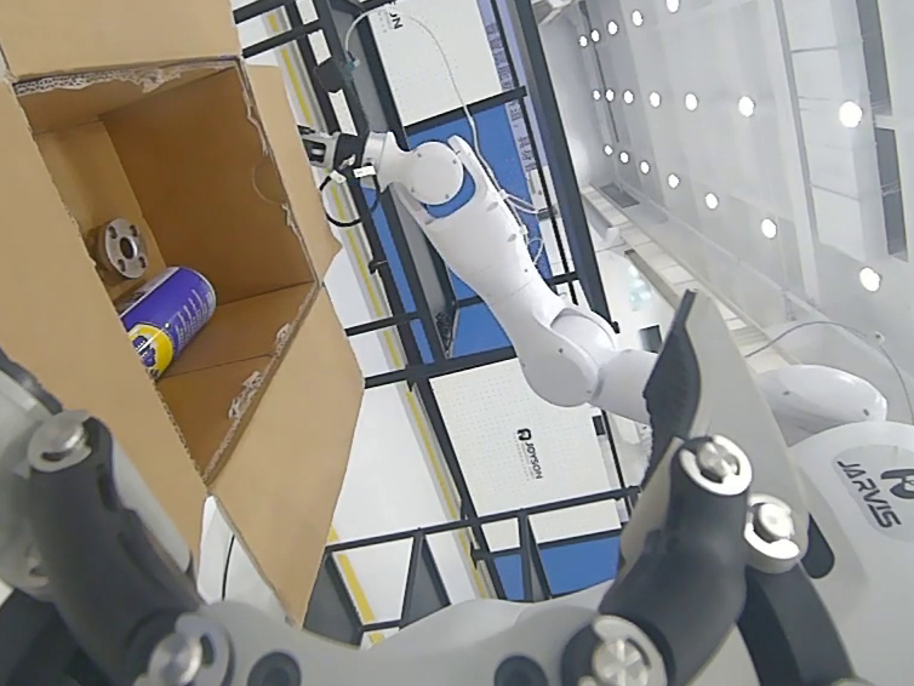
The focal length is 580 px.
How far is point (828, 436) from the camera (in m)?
0.472
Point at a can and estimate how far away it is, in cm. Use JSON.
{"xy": [171, 309], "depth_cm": 48.8}
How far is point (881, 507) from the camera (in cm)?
37.4
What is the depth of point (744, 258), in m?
5.624
